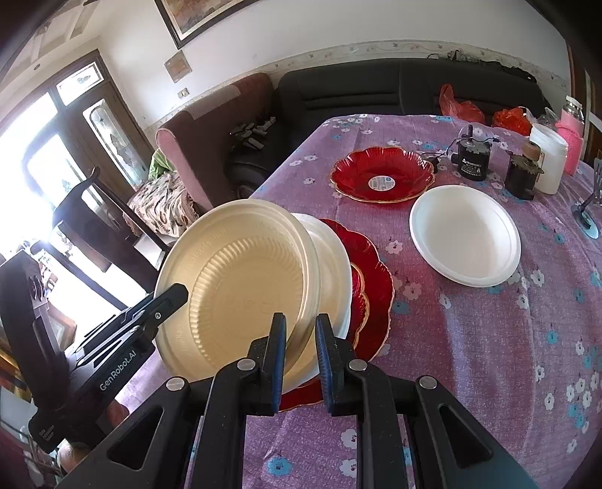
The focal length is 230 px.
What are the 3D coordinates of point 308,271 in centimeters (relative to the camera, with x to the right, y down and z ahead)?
(0.6, 0.6, 12.7)

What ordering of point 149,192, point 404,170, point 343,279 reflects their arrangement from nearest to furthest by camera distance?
point 343,279 < point 404,170 < point 149,192

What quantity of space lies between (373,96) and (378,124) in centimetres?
87.2

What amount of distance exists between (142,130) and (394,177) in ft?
10.989

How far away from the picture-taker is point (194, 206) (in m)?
1.370

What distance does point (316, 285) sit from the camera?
0.124 metres

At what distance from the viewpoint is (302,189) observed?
0.377 meters

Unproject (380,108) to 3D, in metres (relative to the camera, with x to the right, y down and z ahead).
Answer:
(0.488, -0.880, 1.072)

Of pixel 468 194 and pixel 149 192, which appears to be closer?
pixel 468 194

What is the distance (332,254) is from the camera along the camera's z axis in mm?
153

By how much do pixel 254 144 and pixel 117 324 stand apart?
4.071 feet

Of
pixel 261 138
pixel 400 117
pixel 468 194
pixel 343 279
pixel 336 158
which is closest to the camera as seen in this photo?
pixel 343 279

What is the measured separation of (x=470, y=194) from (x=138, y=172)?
3.385 meters

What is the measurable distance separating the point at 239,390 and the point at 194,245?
0.153 metres

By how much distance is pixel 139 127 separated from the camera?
217.6cm

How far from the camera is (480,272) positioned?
0.640ft

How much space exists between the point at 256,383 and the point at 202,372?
0.350 ft

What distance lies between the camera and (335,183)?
1.078 feet

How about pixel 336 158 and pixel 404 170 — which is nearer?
pixel 404 170

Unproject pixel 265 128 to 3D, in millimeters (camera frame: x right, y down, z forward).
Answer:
(-202, -840, 1297)

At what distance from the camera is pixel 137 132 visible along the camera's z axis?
2177 millimetres

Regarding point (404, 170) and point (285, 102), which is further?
point (285, 102)

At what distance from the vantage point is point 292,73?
1204mm
